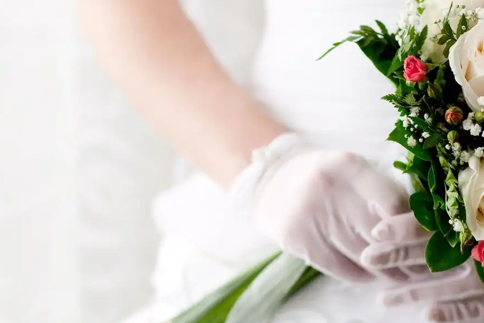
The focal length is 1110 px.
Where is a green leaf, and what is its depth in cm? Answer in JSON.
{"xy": [372, 46], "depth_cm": 84.7}
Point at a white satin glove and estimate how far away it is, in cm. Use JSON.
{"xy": [319, 203], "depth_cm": 83.4}
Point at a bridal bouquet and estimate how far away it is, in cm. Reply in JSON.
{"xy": [481, 170], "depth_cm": 78.3}
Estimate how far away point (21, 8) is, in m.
1.14
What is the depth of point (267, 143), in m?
0.90
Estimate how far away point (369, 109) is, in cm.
91.5
